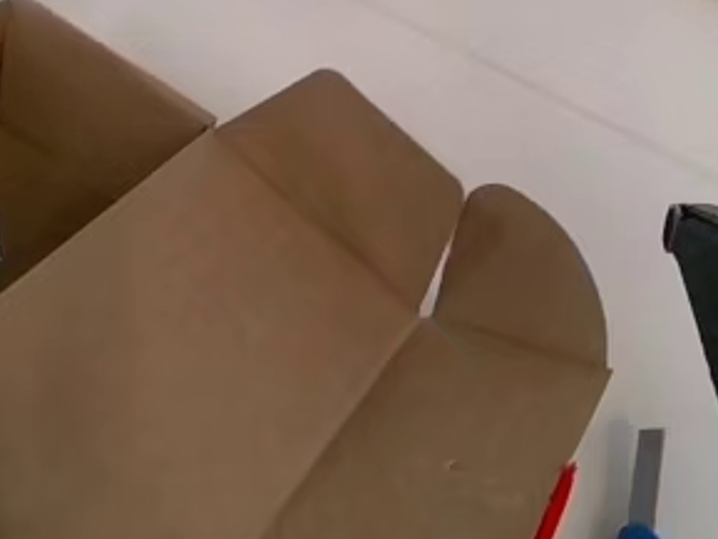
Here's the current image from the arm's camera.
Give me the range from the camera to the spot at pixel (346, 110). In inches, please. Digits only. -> 11.4
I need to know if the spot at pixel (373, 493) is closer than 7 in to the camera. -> No
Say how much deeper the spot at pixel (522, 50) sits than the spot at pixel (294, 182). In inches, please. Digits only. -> 7.5
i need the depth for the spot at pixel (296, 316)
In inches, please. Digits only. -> 11.1
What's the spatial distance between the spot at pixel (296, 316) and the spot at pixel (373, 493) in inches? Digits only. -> 2.1
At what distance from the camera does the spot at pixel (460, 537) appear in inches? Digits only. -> 10.2
